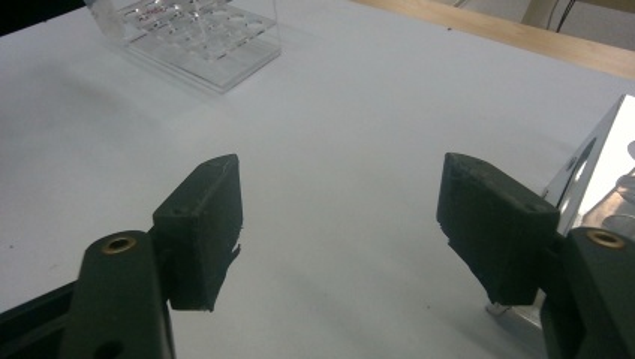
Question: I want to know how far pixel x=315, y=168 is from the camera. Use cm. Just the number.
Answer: 22.9

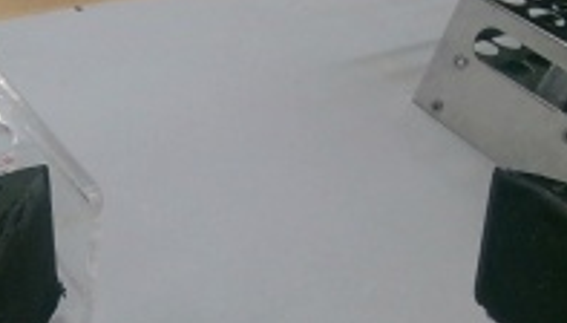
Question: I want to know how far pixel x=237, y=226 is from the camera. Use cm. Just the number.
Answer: 27.2

